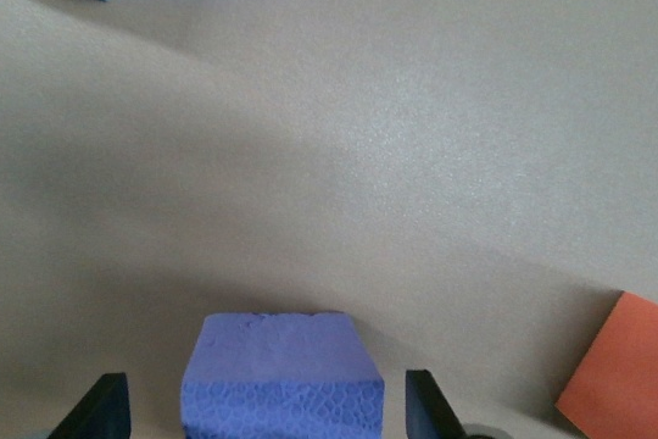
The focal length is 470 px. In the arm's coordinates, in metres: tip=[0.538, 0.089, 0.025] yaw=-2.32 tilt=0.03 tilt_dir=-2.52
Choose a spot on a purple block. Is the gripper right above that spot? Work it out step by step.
Purple block: pixel (280, 398)
Where the gripper would land: (267, 379)
Gap right in the picture ~ 0.005 m
Gap up in the picture ~ 0.008 m (as if seen from straight overhead; perspective puts the point's pixel below the landing spot)
Picture right, in the arm's axes = (cos(yaw), sin(yaw)) = (cos(-2.32), sin(-2.32)) = (-0.681, -0.732)
Picture up, in the arm's axes = (-sin(yaw), cos(yaw)) = (0.732, -0.681)
Move = gap right * picture right + gap up * picture up = 0.005 * (-0.681, -0.732) + 0.008 * (0.732, -0.681) = (0.002, -0.009) m
Target = tip + move = (0.538, 0.089) + (0.002, -0.009) = (0.540, 0.080) m
Length of the move = sqrt(0.002**2 + (-0.009)**2) = 0.009 m
Lined up (within 0.02 m)? 0.009 < 0.02, so yes
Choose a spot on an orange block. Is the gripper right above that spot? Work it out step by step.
Orange block: pixel (625, 394)
Where the gripper would land: (267, 379)
Gap right in the picture ~ 0.137 m
Gap up in the picture ~ -0.016 m
Picture right, in the arm's axes = (cos(yaw), sin(yaw)) = (cos(-2.32), sin(-2.32)) = (-0.681, -0.732)
Picture up, in the arm's axes = (-sin(yaw), cos(yaw)) = (0.732, -0.681)
Move = gap right * picture right + gap up * picture up = 0.137 * (-0.681, -0.732) + (-0.016) * (0.732, -0.681) = (-0.105, -0.089) m
Target = tip + move = (0.538, 0.089) + (-0.105, -0.089) = (0.433, 0.000) m
Length of the move = sqrt((-0.105)**2 + (-0.089)**2) = 0.138 m
Lined up (within 0.02 m)? 0.138 >= 0.02, so no
